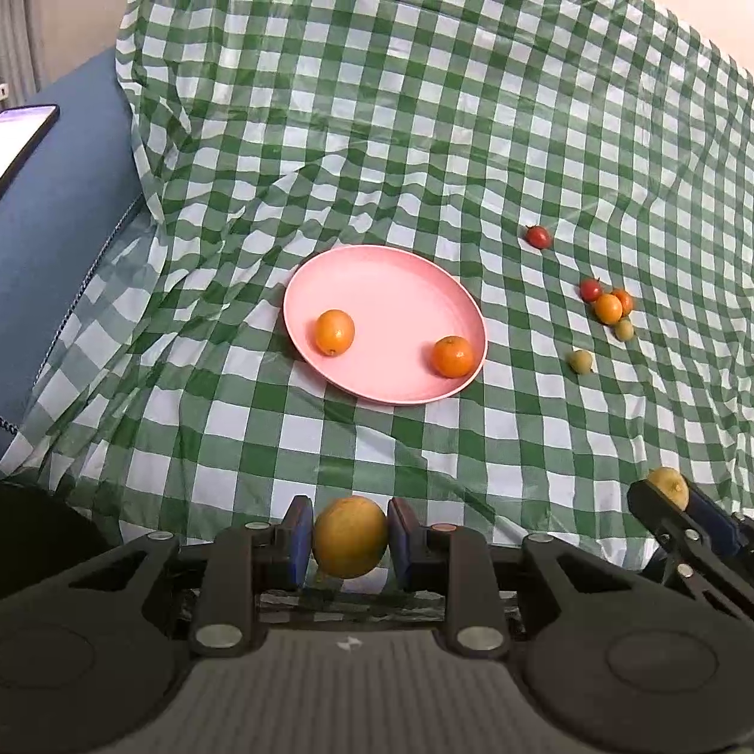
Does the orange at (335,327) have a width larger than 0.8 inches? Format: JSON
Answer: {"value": true}
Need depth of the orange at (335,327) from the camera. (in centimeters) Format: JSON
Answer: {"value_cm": 38.4}
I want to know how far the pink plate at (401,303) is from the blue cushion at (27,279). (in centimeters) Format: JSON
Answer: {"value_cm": 35.3}
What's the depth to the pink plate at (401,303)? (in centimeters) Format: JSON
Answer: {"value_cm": 45.0}
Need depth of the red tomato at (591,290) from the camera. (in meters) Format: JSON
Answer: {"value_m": 0.515}
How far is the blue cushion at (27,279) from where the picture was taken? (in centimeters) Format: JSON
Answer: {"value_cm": 26.2}
